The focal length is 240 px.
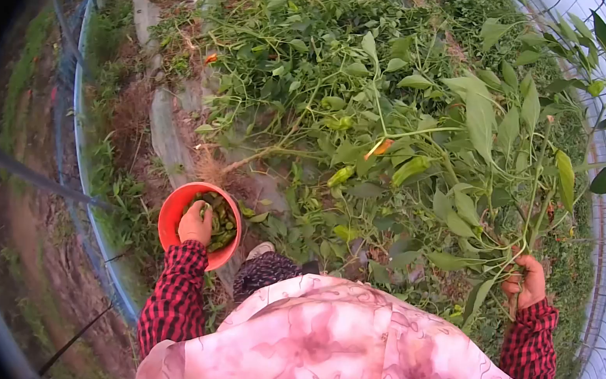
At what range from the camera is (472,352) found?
0.149 metres

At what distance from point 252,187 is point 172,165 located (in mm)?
420

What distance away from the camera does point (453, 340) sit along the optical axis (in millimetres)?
162

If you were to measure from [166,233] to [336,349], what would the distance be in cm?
77.3

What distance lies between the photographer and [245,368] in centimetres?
16.7

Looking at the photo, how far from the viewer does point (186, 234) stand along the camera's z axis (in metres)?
0.447

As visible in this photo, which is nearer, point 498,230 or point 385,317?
point 385,317

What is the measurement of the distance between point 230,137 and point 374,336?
1.005 meters

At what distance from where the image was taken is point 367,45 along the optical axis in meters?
0.383

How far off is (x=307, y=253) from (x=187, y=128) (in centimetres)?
89.5

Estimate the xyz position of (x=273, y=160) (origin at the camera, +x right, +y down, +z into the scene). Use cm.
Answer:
(-14.6, -14.4, 116.5)

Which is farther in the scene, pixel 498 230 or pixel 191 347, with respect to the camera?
pixel 498 230

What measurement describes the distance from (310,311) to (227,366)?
0.098 metres

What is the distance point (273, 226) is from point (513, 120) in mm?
644

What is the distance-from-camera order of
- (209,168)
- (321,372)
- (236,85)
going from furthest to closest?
(236,85) > (209,168) > (321,372)

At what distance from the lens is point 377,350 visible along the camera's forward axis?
159 mm

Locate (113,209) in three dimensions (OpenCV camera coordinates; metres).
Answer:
(-0.845, 0.069, 0.809)

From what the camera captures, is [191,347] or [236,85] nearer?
[191,347]

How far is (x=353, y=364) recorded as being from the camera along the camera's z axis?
0.150 meters

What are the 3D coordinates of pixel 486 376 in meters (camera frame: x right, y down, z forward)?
(0.179, 0.188, 0.129)

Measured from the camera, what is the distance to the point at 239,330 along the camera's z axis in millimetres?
183

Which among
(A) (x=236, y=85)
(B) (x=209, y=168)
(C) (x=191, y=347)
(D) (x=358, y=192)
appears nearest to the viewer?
(C) (x=191, y=347)

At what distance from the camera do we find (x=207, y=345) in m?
0.176
